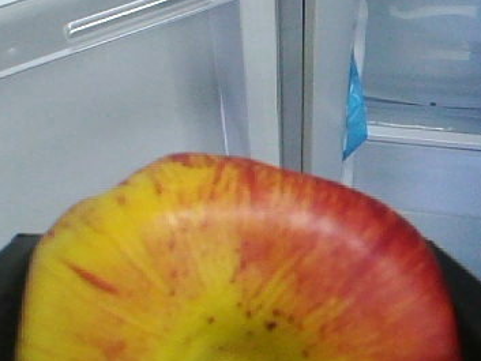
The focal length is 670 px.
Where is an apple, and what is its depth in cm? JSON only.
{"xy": [230, 309], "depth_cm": 8.8}
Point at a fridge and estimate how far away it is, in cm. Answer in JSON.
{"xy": [390, 3], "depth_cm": 110.9}
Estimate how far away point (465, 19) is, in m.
1.108
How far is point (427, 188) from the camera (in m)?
1.289
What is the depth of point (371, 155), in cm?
126.3
